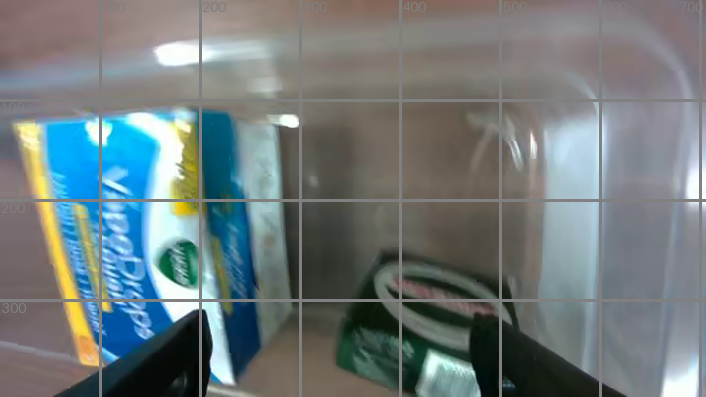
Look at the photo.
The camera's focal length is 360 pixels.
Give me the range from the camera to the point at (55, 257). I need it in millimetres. 155 mm
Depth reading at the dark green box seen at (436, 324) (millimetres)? 129 mm
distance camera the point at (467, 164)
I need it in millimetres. 173 mm
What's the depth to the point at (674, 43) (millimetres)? 144 mm
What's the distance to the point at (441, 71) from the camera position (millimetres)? 170 mm
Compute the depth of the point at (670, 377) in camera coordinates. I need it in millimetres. 161 mm
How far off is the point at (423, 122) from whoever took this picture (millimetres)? 176 mm
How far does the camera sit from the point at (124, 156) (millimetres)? 134 mm
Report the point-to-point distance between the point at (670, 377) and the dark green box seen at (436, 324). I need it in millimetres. 124 mm
